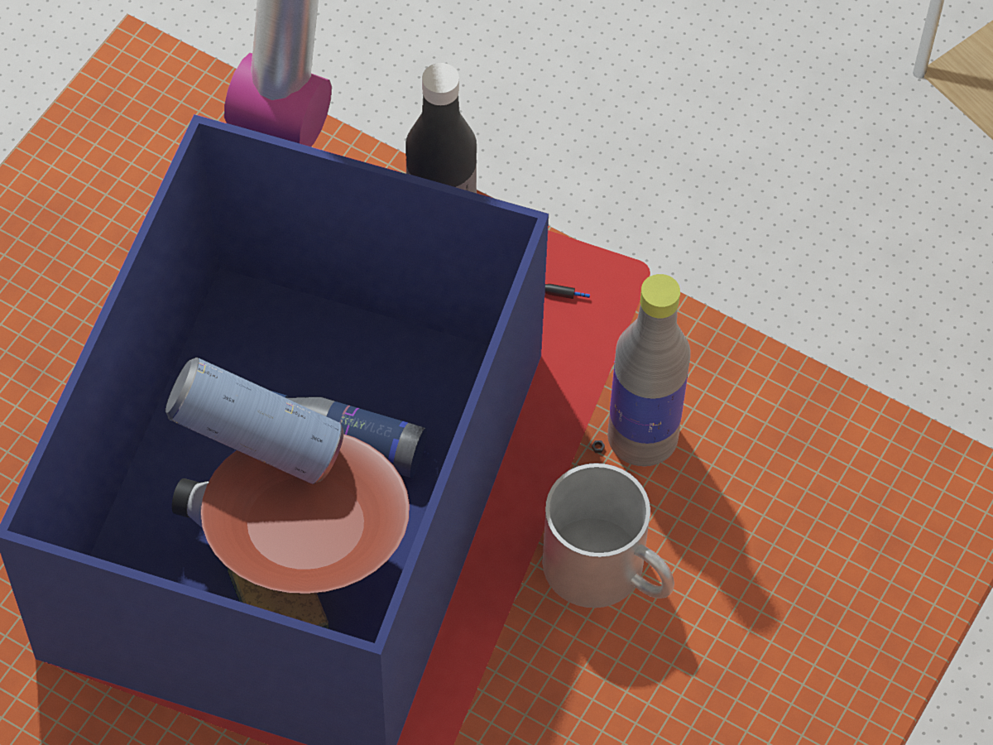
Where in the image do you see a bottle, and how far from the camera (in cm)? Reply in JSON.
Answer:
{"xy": [650, 378], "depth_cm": 212.8}

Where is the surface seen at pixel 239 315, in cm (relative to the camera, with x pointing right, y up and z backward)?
(-22.2, 4.9, -231.7)

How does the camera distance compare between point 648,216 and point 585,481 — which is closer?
point 585,481

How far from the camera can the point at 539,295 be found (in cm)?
218.7

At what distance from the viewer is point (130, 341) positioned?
84.20 inches

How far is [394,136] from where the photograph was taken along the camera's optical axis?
11.342 feet

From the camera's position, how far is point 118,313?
2087 mm

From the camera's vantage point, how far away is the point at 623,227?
11.127 feet

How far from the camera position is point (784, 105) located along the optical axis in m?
3.490

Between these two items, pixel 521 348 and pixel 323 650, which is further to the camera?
pixel 521 348

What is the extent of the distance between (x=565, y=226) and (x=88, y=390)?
1.400 meters

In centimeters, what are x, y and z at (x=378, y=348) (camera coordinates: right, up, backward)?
(-10.1, 2.0, -230.2)

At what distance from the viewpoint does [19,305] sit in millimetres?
2323

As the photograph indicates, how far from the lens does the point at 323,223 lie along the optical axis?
7.293ft

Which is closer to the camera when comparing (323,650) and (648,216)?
(323,650)

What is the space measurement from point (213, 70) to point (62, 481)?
53.3cm

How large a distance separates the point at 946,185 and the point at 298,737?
5.239 feet

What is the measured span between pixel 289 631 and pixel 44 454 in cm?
23.5

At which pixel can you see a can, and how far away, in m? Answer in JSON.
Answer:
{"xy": [255, 420], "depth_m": 2.088}
